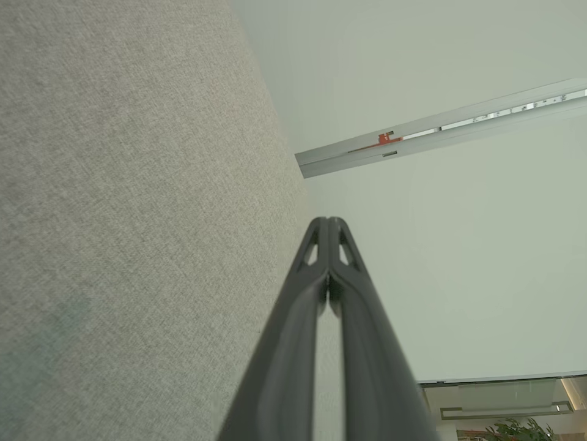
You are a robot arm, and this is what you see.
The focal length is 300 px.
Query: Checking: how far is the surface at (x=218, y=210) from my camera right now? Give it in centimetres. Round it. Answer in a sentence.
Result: The surface at (x=218, y=210) is at a depth of 24 cm.
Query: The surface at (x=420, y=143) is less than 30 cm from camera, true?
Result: no
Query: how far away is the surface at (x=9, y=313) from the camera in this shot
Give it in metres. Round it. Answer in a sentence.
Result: The surface at (x=9, y=313) lies at roughly 0.12 m from the camera.
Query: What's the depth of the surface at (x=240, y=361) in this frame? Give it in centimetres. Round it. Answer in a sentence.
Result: The surface at (x=240, y=361) has a depth from the camera of 23 cm.
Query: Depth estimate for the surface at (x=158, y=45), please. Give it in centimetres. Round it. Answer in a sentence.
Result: Relative to the camera, the surface at (x=158, y=45) sits at a depth of 21 cm.
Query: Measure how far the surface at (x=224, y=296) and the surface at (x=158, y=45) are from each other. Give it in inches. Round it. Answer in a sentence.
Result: Measured in 3D, the distance from the surface at (x=224, y=296) to the surface at (x=158, y=45) is 7 in.
